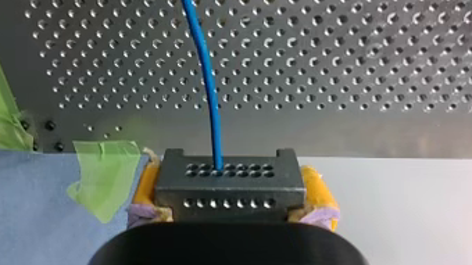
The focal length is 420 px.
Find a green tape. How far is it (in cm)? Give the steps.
Pixel: (107, 158)
Edges: (97, 217), (108, 142)
Size in the image = sqrt((108 - 97)^2 + (217 - 142)^2) = 76 px
Real size: about 8.3 cm
Depth = focal length * real size / size in the image = 420 * 8.3 / 76 = 45.9 cm
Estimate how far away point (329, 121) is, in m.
0.417
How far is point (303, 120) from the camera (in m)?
0.418
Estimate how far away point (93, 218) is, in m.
0.590
